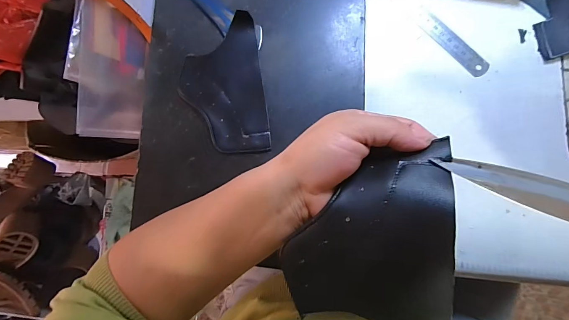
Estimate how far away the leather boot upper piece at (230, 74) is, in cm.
36.1
